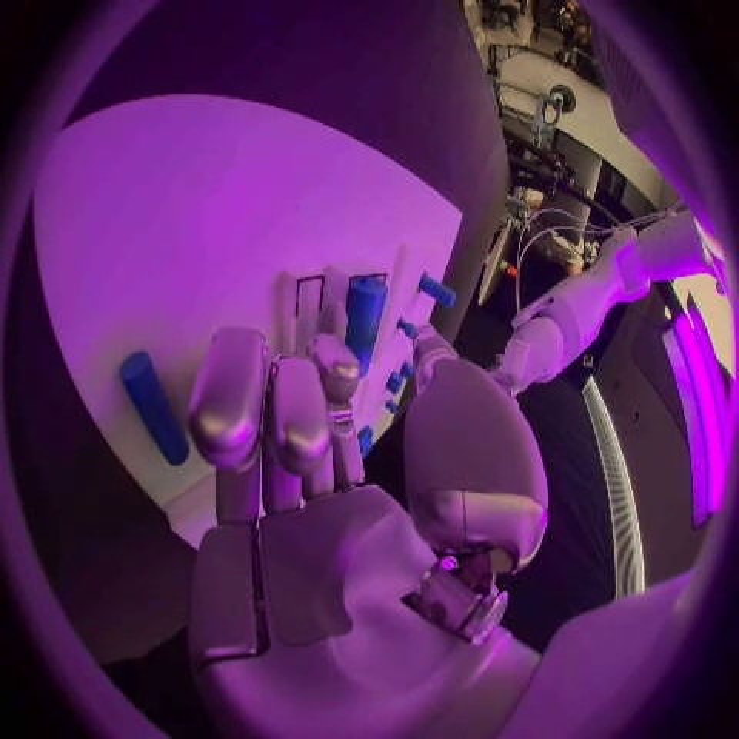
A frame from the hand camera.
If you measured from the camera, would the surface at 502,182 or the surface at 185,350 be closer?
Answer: the surface at 185,350
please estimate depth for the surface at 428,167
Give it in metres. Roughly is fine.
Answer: 0.15 meters
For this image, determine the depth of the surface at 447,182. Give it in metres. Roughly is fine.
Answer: 0.19 meters
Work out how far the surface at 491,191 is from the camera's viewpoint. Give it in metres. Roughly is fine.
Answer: 0.33 meters
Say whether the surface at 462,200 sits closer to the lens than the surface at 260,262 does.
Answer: no
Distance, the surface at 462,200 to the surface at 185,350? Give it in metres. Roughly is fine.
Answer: 0.34 meters
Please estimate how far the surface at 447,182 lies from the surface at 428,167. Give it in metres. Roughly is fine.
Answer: 0.05 meters
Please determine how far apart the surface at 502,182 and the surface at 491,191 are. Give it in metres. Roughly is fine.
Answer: 0.11 meters
